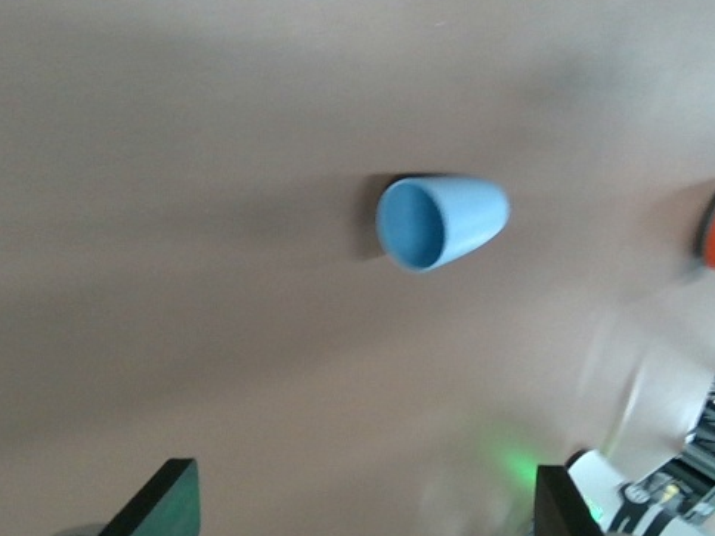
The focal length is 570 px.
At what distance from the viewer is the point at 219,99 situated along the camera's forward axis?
15.00 inches

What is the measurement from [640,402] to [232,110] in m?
1.050

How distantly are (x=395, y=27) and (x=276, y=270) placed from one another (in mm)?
209

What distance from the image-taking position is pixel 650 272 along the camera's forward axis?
2.986 feet

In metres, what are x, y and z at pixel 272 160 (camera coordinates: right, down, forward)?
(-0.060, -0.077, 0.420)

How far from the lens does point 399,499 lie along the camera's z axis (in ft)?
2.252

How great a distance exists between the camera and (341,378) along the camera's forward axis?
0.548 meters

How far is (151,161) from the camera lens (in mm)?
370

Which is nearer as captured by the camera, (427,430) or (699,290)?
(427,430)

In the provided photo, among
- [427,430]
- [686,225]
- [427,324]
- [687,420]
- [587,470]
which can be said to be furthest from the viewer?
[687,420]

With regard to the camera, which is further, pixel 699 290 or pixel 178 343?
pixel 699 290

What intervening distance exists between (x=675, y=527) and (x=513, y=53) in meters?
0.787

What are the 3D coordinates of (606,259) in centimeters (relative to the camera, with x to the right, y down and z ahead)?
(35.8, -1.3, 79.7)

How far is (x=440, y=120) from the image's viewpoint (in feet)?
1.659

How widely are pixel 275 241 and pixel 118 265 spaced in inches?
4.47

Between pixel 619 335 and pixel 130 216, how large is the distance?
32.11 inches

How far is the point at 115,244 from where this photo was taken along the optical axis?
375 millimetres

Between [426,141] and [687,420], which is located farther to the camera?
[687,420]

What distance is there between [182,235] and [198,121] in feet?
0.252

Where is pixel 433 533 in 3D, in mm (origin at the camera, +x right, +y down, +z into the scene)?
(105, 366, 772)

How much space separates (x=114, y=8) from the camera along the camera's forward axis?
1.077 ft

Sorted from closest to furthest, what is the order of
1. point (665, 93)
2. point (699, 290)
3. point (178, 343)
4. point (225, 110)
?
point (225, 110) → point (178, 343) → point (665, 93) → point (699, 290)

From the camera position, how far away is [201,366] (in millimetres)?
448
